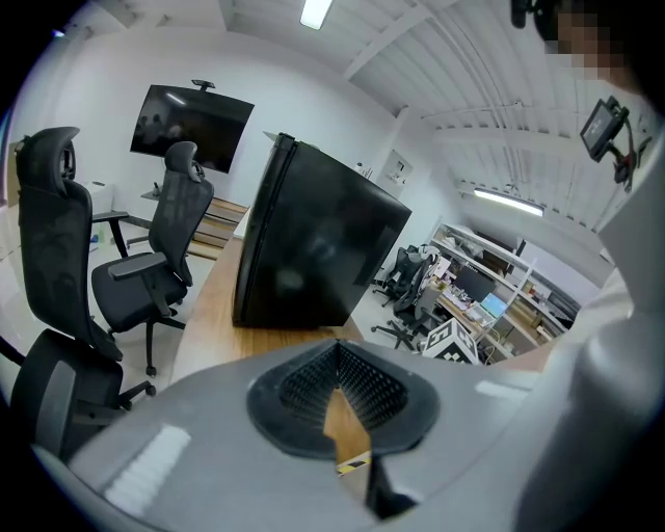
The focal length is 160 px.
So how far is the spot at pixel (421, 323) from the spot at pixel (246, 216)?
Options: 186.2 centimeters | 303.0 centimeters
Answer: 186.2 centimeters
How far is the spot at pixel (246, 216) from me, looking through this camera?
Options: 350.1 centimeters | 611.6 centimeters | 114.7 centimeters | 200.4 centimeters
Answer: 114.7 centimeters
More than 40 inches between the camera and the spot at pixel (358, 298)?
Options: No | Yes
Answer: No
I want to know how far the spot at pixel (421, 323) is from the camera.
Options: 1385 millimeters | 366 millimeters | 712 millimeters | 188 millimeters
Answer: 1385 millimeters
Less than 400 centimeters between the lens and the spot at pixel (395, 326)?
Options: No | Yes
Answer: Yes
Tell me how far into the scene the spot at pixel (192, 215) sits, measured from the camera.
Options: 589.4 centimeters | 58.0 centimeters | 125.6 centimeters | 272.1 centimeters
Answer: 58.0 centimeters
